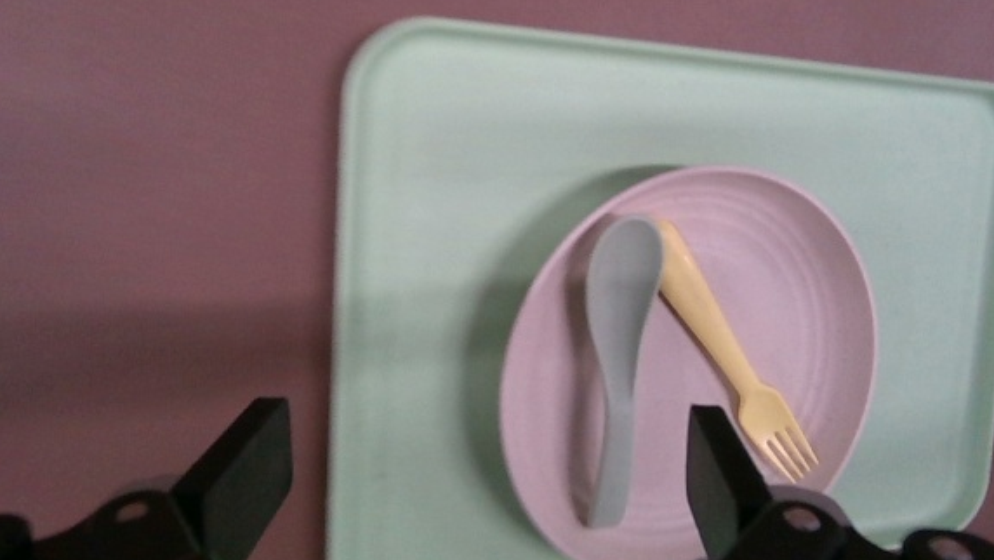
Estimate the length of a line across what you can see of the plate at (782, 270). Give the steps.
True span ≈ 19.1 cm
Edge pixels: (509, 470), (860, 259)
Span in pixels = √((860 - 509)² + (470 - 259)²) = 410 px
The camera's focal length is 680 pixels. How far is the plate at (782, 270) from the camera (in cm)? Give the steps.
Distance = focal length × true span / span in pixels = 680 × 19.1 / 410 = 31.7 cm
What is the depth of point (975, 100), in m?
0.372
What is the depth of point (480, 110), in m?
0.283
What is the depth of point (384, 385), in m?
0.280
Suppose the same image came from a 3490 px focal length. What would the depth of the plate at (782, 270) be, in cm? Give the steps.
Distance = focal length × true span / span in pixels = 3490 × 19.1 / 410 = 162.6 cm
